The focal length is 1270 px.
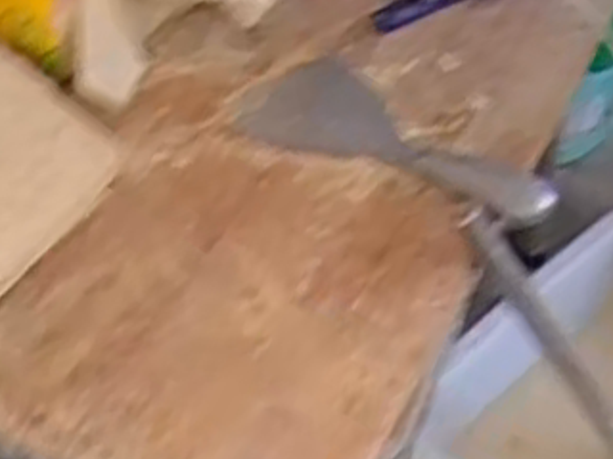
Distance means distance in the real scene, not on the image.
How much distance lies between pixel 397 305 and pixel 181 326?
0.116 meters

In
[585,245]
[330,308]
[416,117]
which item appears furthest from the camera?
[585,245]

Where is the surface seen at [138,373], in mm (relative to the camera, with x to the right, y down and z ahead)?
(-86, 74, 659)

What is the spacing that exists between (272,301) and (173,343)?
0.059 m

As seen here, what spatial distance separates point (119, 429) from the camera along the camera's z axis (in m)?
0.632

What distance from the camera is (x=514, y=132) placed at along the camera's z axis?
77.6 cm

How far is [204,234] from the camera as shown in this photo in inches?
28.62

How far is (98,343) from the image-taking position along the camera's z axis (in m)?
0.682

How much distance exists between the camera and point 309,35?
865 mm

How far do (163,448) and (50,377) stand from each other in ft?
0.285

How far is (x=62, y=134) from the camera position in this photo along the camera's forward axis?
2.518ft

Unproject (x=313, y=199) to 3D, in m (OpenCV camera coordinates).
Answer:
(0.004, -0.018, 0.757)

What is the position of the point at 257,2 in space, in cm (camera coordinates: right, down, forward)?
(-3.4, -15.6, 87.0)

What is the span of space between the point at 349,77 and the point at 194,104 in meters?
0.103

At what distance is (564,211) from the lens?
161.1 centimetres

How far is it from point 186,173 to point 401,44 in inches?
7.14

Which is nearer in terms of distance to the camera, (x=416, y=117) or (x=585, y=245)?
(x=416, y=117)

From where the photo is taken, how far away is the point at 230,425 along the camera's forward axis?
62.9cm

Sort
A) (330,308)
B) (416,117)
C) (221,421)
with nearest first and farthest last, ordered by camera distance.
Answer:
(221,421)
(330,308)
(416,117)

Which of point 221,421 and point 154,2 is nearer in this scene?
point 221,421

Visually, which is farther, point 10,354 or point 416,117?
point 416,117

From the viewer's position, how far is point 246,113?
2.610 feet

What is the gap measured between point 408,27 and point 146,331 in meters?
0.306
